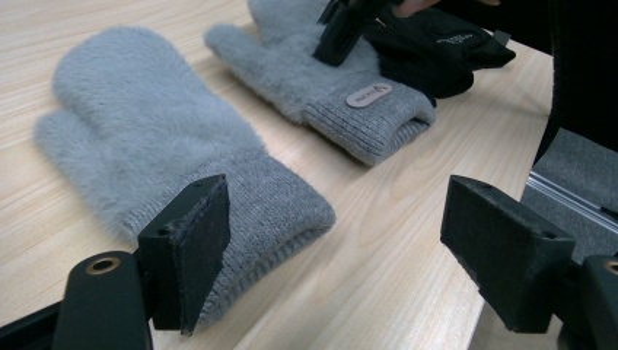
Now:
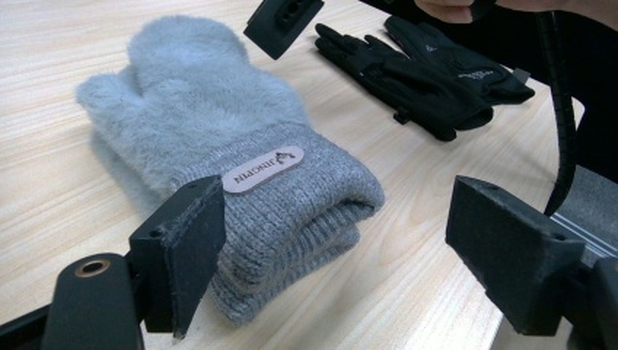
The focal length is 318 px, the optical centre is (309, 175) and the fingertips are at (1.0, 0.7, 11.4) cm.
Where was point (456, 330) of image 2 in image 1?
[442, 308]
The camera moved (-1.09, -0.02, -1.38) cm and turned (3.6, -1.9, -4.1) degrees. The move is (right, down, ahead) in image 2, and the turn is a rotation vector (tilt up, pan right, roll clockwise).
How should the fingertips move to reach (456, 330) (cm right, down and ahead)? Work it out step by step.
In image 1: (442, 308)
Lens distortion: small
With the camera's turn undone = (442, 308) rotated by (-3.6, 1.9, 4.1) degrees = (448, 344)
Disparity in y = 344 − 330 = 14 px
Pixels from centre = 344 − 175 = 169 px
Depth = (focal length × move down − pixels from centre × move ahead) ÷ disparity = (318 × (-0.02) − 169 × (-1.38)) ÷ 14 = (-6.36 − (-233.22)) ÷ 14 = 226.86 ÷ 14 = 16.2 cm
Right of the camera ≈ 7.6 cm
Down from the camera ≈ 8.0 cm
From the fingertips = (right, down, depth) − fingertips = (7.6, 8.0, 16.2) − (1.0, 0.7, 11.4) = (6.6, 7.3, 4.8) cm
Between the fingers? no
